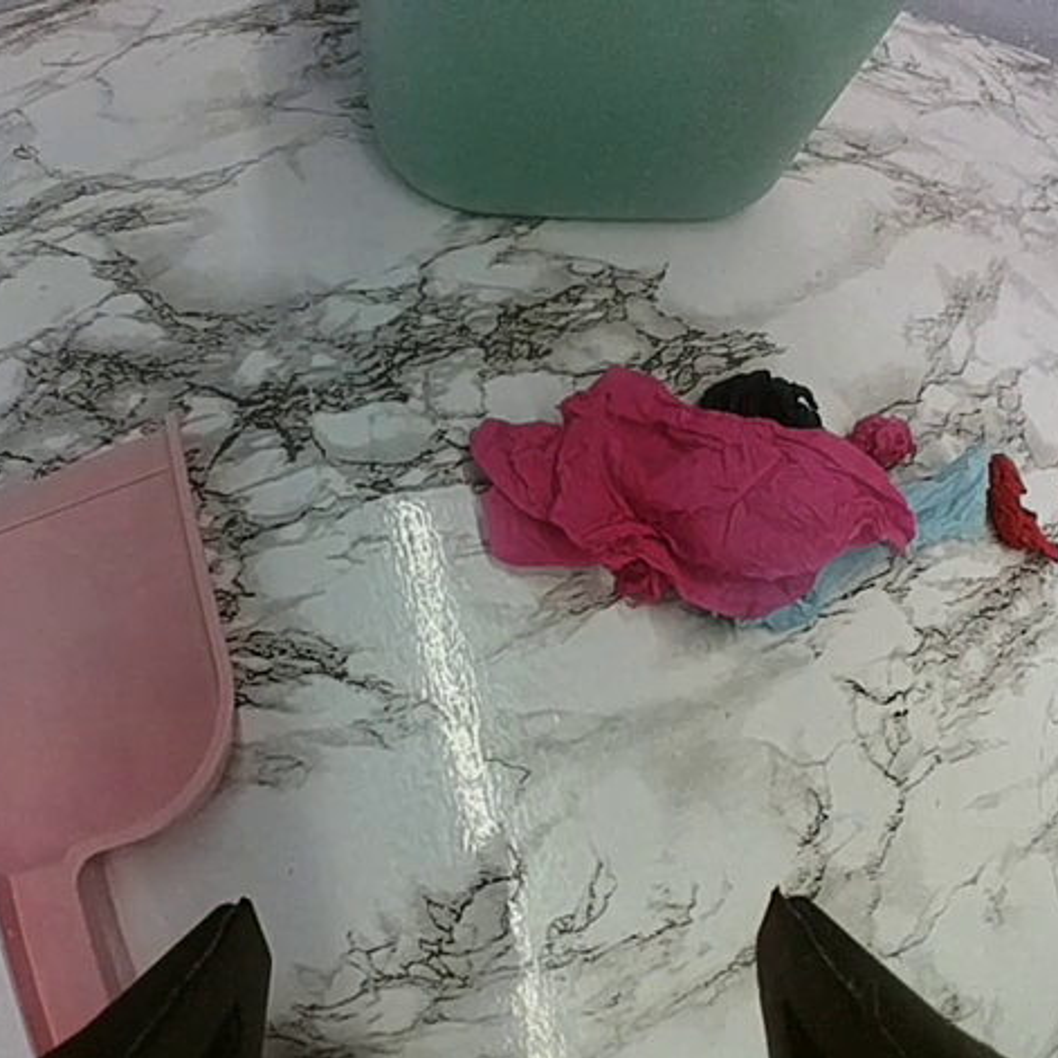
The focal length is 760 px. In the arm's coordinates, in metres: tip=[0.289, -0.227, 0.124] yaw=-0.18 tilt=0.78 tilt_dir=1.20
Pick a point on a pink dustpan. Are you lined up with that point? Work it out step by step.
Pink dustpan: pixel (70, 650)
Where the gripper would land if it went straight down: (438, 875)
Offset right in the image ≈ -0.114 m
Offset up in the image ≈ 0.060 m
Image right, in the arm's axes = (cos(yaw), sin(yaw)) = (cos(-0.18), sin(-0.18)) = (0.984, -0.179)
Image up, in the arm's axes = (-sin(yaw), cos(yaw)) = (0.179, 0.984)
Move = offset right × image right + offset up × image up = -0.114 × (0.984, -0.179) + 0.060 × (0.179, 0.984) = (-0.101, 0.079) m
Goal = tip + move = (0.289, -0.227) + (-0.101, 0.079) = (0.188, -0.148) m
Length of the move = √((-0.101)² + 0.079²) = 0.128 m
Lined up (within 0.02 m)? 0.128 ≥ 0.02, so no
